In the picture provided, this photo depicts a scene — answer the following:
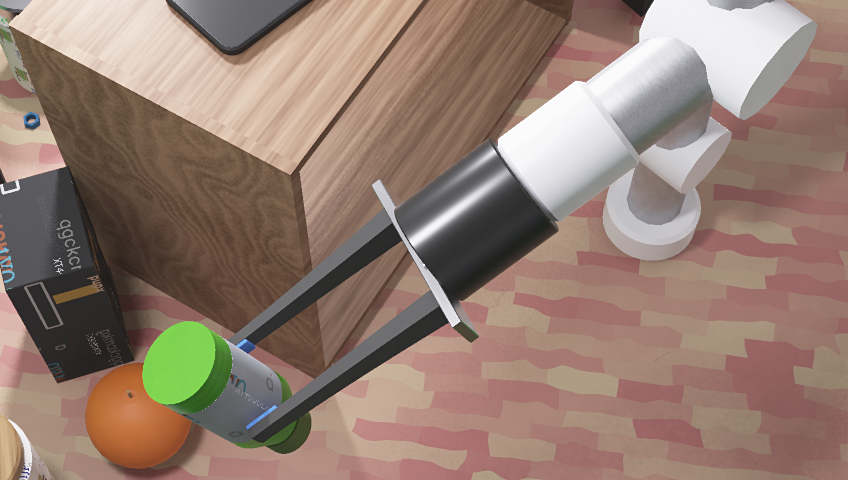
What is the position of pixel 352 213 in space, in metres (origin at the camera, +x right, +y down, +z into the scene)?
(-0.060, -0.022, 1.172)

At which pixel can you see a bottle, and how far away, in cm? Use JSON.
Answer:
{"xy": [218, 386], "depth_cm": 69.7}

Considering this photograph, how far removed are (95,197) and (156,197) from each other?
0.091m

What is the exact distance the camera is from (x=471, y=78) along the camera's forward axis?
1.239 metres

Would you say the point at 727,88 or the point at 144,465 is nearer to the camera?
the point at 727,88

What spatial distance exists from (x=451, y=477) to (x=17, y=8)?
51.1 centimetres

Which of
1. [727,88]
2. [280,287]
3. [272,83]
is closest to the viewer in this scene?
[727,88]

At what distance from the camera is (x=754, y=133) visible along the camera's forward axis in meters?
1.224

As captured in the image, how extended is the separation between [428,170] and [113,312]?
0.302m

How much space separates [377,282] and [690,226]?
0.848 feet

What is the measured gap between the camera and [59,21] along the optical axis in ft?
2.911

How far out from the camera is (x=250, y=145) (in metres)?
0.843

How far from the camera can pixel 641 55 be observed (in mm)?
688

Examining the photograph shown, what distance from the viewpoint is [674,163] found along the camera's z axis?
1039 mm

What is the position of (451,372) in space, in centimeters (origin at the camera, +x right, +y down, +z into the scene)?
(2.2, 10.5, 111.3)

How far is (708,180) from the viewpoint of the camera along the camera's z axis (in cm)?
120.1

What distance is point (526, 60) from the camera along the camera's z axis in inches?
49.18

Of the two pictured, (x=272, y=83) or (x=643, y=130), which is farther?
(x=272, y=83)
